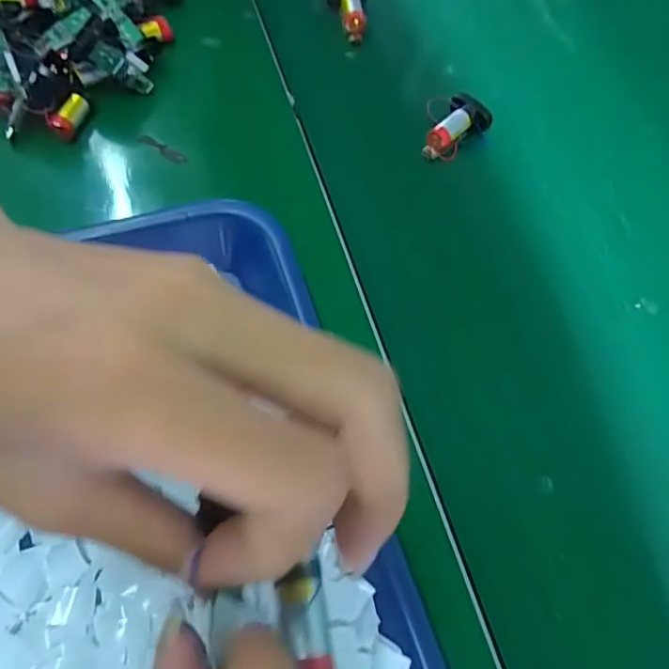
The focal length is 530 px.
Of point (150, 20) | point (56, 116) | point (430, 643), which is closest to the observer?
point (430, 643)

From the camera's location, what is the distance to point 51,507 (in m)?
0.13

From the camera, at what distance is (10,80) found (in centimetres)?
32.6

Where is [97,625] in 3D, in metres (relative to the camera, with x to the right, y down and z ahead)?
(-0.101, 0.124, 0.227)

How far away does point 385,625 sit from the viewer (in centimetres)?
22.9

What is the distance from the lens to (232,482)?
9.8 centimetres

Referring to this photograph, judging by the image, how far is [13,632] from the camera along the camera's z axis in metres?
0.23

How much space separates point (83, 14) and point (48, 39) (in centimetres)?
2.8

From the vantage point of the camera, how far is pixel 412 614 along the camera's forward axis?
0.23 metres

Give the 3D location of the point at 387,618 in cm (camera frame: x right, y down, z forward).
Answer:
(2.3, 12.2, 22.9)

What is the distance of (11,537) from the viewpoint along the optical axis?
247mm

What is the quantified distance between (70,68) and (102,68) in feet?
0.07

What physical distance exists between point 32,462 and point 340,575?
0.527ft

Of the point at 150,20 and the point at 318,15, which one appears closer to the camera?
the point at 150,20

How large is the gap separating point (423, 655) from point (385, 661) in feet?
0.05

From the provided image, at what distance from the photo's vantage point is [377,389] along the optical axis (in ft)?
0.38

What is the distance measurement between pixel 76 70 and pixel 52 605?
1.063 ft

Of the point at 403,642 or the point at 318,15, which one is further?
the point at 318,15

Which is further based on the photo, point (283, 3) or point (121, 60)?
point (283, 3)

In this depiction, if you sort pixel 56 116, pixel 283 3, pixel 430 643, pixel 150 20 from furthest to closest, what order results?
pixel 283 3 > pixel 150 20 > pixel 56 116 > pixel 430 643

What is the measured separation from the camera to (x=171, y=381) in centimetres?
9.6

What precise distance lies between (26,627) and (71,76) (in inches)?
13.04

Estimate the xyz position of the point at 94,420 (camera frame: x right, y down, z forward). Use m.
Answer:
(-0.041, 0.015, 0.091)
